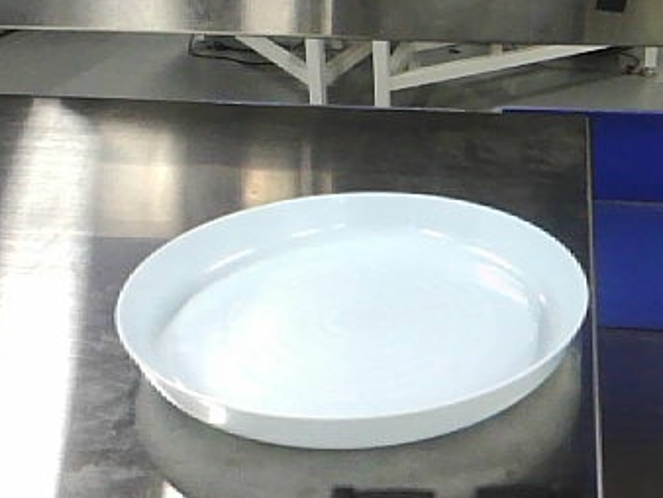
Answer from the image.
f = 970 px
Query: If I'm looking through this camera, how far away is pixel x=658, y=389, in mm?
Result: 1046 mm
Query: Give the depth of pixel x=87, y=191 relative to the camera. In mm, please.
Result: 550 mm
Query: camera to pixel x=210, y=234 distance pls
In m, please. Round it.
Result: 0.45 m
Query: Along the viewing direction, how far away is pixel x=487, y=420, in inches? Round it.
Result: 13 in
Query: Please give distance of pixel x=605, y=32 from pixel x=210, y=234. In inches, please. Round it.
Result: 12 in
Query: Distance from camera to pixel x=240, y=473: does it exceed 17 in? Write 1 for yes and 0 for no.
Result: 0
